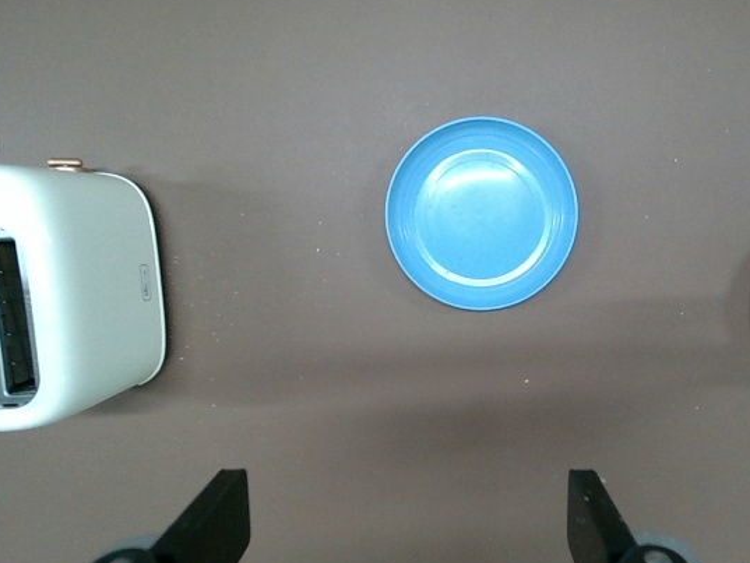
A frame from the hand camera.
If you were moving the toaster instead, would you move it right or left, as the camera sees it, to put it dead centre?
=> Right.
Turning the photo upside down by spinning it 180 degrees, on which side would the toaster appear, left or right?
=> Right.
